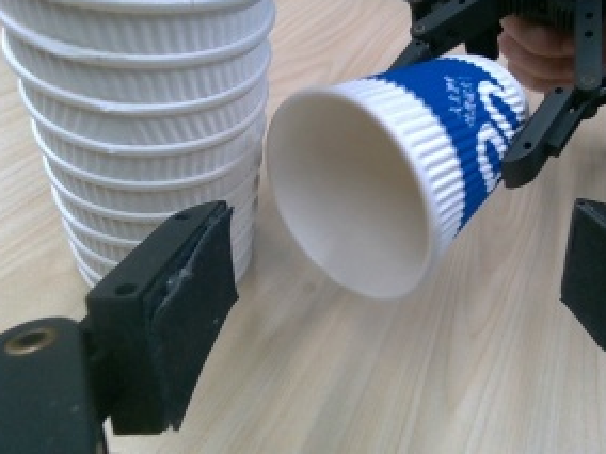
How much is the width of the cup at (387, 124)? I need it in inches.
3.4
